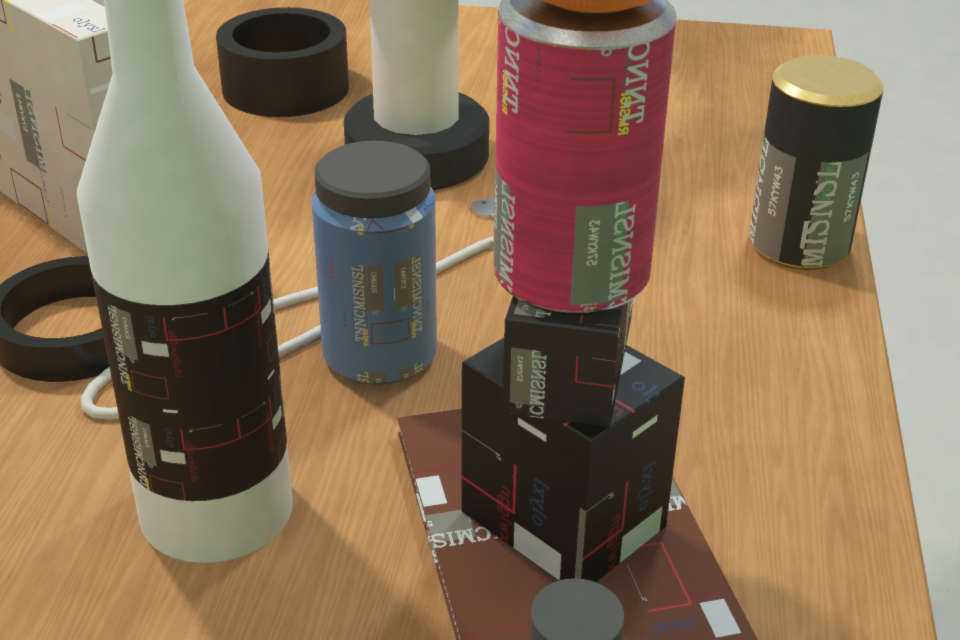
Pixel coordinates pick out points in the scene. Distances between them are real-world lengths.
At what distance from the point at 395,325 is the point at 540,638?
320 mm

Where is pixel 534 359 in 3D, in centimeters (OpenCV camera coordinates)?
(2.2, 1.6, 54.3)

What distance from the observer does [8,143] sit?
0.874 m

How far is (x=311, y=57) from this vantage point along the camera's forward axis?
99.7 centimetres

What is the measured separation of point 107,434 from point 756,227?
0.423 meters

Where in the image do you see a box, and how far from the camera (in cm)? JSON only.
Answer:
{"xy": [570, 468], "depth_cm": 56.8}

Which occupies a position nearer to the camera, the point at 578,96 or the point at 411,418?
the point at 578,96

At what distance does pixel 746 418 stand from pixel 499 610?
0.670 ft

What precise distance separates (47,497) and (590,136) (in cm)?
35.5

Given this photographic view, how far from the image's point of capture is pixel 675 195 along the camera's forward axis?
0.925 metres

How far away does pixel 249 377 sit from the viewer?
0.586 m

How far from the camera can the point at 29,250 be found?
858 mm

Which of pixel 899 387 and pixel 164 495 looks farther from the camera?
pixel 899 387

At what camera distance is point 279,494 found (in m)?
0.640

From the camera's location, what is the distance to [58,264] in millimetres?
801

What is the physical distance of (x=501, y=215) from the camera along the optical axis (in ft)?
1.733

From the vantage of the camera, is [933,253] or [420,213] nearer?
[420,213]

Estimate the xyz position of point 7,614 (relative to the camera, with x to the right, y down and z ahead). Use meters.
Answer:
(-0.216, 0.135, 0.606)
